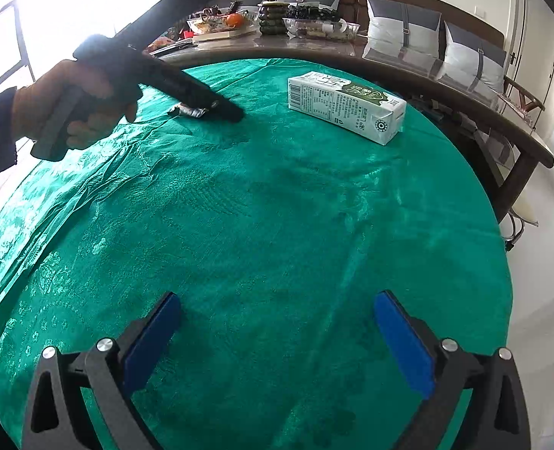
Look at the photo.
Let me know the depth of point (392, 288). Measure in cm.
roughly 11.4 cm

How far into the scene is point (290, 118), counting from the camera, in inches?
roughly 9.0 in

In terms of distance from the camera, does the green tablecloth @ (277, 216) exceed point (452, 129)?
nope

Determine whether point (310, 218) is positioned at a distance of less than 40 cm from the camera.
yep

